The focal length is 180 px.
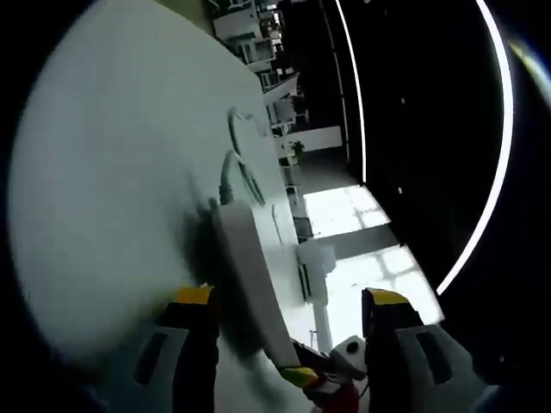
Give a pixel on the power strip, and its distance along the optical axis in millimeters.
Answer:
(245, 275), 122 millimeters

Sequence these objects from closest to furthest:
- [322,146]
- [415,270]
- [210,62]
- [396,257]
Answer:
[210,62] → [415,270] → [396,257] → [322,146]

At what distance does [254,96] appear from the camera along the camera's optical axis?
541 mm

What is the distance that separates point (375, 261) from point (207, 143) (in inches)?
130.12

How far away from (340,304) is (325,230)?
5.585 ft

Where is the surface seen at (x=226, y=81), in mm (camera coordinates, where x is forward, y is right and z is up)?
(260, -111, 230)

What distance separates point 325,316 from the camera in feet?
7.430

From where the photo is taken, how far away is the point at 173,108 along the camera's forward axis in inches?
4.42

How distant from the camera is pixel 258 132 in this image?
1.691 feet

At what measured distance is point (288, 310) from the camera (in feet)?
1.479

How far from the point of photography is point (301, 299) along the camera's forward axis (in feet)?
2.860

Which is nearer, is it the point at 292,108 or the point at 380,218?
the point at 292,108

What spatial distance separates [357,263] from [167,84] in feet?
10.830

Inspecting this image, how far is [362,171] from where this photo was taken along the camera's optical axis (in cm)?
486.5

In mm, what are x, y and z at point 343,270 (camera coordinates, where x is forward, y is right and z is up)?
(2874, 951, -1090)

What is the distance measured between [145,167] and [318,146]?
6094mm

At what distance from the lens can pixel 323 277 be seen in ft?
3.582

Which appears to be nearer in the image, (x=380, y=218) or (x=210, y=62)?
(x=210, y=62)
